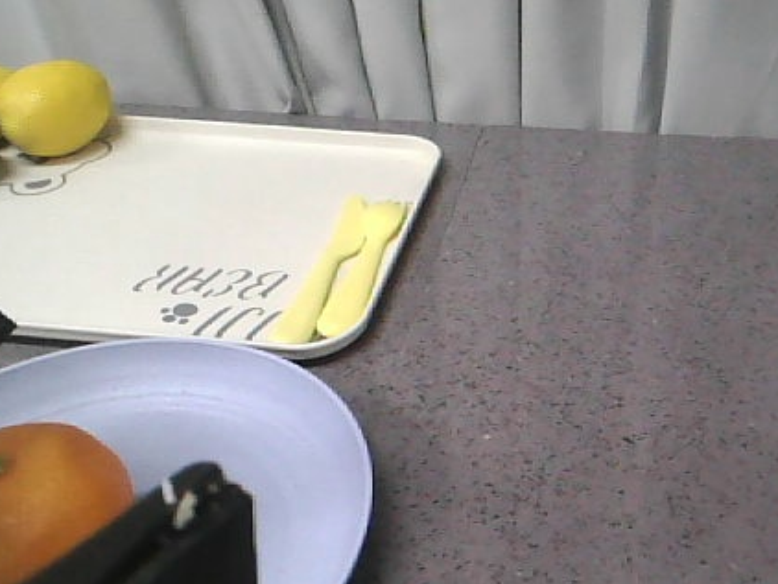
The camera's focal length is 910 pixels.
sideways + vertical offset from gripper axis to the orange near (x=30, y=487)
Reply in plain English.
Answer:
In the end effector's frame, pointing the fingers straight at the orange near (x=30, y=487) calls for a shift of 18.1 centimetres to the left and 11.6 centimetres down.
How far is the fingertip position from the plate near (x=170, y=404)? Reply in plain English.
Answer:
Right now, the plate near (x=170, y=404) is 36.6 centimetres from the gripper tips.
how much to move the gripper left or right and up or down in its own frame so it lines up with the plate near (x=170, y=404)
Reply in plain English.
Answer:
To line the gripper up with the plate near (x=170, y=404) in its own frame, it should move 17.6 centimetres to the left and 14.2 centimetres down.
